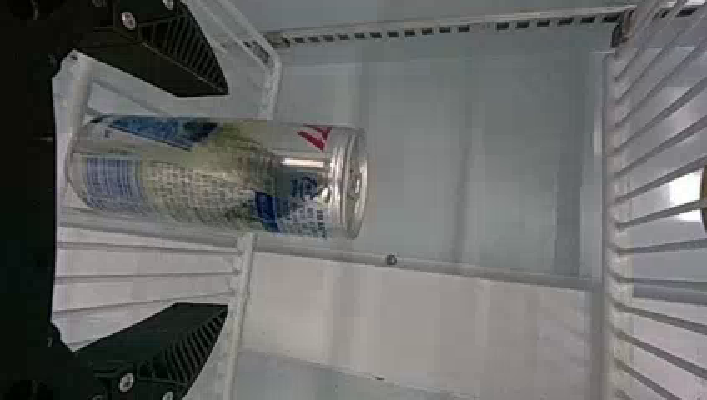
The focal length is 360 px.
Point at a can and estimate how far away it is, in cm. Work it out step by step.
Position in the image: (215, 179)
Edge pixels: (214, 225), (221, 119)
Span in the image = √((221 − 214)² + (225 − 119)²) = 106 px
True span ≈ 4.7 cm
Distance = focal length × true span ÷ span in the image = 360 × 4.7 ÷ 106 = 16.0 cm
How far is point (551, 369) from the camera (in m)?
0.245
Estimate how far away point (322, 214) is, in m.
0.148
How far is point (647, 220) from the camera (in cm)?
19.3
